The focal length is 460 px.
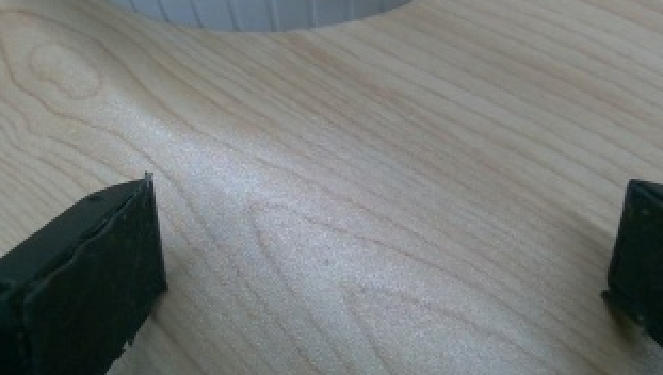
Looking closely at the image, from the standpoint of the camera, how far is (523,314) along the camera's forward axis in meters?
0.093

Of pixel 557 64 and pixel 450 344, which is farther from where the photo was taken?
pixel 557 64

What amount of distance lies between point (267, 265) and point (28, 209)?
5.6cm

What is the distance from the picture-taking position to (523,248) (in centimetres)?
9.8

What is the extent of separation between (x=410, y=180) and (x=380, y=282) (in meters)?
0.024

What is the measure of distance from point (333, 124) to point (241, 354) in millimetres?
55

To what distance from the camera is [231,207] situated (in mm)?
104

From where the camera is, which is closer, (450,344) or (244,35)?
(450,344)

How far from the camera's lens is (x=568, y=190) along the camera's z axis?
4.06 inches

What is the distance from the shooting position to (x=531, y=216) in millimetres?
101

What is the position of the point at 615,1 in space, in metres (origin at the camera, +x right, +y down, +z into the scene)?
(0.081, -0.053, 0.126)

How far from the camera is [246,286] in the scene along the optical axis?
0.317 feet

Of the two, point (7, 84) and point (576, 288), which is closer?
point (576, 288)

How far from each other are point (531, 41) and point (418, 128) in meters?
0.042

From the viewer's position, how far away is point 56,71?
121mm

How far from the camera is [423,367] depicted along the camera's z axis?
0.089m

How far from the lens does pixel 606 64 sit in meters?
0.117

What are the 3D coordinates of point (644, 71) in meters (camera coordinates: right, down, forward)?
(0.081, -0.030, 0.116)

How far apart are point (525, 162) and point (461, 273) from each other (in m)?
0.031

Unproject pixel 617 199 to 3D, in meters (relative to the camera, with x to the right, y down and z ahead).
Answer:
(0.064, 0.003, 0.102)
